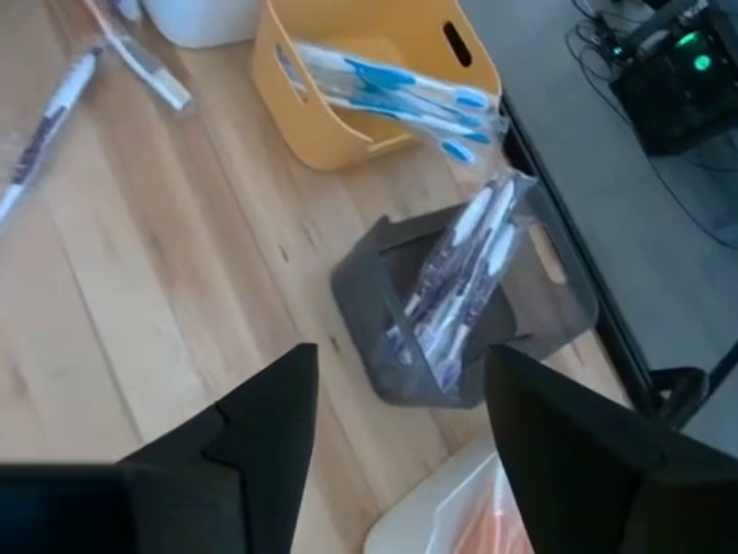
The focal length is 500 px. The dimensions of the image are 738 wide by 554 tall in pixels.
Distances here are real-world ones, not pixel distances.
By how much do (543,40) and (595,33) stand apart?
580 millimetres

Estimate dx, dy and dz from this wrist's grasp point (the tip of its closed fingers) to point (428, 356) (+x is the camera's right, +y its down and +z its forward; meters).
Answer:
(0.033, 0.036, 0.240)

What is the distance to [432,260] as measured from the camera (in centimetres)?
39.3

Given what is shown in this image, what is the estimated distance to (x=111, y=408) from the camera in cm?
28.6

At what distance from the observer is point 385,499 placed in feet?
1.171

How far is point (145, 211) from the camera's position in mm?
332

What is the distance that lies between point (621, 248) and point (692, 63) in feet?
3.504

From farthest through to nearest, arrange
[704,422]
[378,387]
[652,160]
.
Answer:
1. [652,160]
2. [704,422]
3. [378,387]

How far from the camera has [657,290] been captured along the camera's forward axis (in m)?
2.314

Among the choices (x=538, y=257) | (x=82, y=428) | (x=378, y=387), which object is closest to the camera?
(x=82, y=428)

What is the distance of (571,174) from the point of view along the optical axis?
2256mm

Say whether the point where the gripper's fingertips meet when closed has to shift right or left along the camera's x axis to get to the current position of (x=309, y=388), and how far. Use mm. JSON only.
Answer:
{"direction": "left", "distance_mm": 19}

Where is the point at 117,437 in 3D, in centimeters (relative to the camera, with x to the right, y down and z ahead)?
(-14.6, 9.3, 28.3)

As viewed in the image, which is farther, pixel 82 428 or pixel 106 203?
pixel 106 203

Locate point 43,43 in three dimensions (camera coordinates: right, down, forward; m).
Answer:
(-0.222, -0.159, 0.332)

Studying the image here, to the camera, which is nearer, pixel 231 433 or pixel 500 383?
pixel 231 433

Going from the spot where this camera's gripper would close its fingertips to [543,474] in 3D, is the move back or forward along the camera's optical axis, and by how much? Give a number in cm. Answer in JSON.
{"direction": "back", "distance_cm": 3.0}

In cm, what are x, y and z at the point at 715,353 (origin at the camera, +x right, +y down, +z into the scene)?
(164.9, 36.3, 239.0)

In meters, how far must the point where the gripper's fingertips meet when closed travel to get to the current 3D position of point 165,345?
0.246

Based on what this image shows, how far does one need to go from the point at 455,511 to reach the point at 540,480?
0.266 metres

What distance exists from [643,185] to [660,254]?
385 millimetres

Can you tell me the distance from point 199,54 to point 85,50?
3.25 inches

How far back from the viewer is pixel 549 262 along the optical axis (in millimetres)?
444

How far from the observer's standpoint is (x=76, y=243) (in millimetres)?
304

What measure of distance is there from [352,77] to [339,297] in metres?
0.178

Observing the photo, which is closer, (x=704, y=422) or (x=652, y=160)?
(x=704, y=422)

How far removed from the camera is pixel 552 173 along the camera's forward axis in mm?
2189
